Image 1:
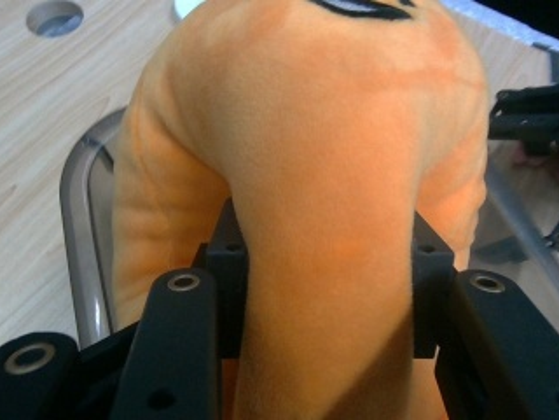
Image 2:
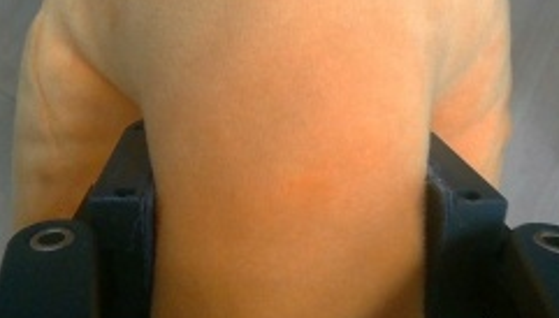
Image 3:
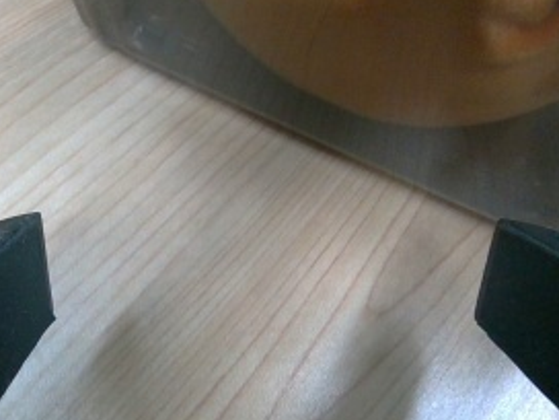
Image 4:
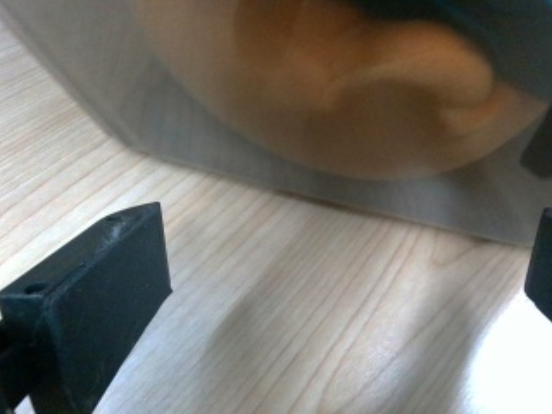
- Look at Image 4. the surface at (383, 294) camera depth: 117mm
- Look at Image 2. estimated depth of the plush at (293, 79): 81mm
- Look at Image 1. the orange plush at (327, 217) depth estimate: 76mm
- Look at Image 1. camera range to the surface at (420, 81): 82mm
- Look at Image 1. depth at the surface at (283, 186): 78mm
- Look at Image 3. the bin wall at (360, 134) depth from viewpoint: 131mm
